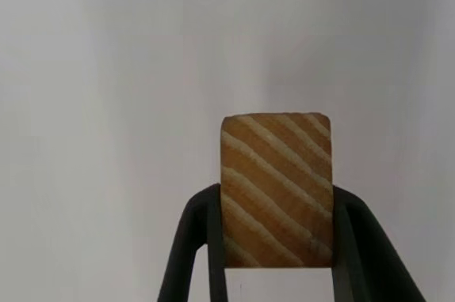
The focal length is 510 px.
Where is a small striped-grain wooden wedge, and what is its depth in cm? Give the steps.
Position in the image: (277, 191)
Endpoints: (277, 113), (277, 267)
Span in pixels = 267 - 113 = 154 px
Physical span ~ 3.5 cm
Depth = focal length * physical span / span in pixels = 510 * 3.5 / 154 = 11.6 cm
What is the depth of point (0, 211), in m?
0.249
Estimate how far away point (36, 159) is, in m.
0.230
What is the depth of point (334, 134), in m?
0.215
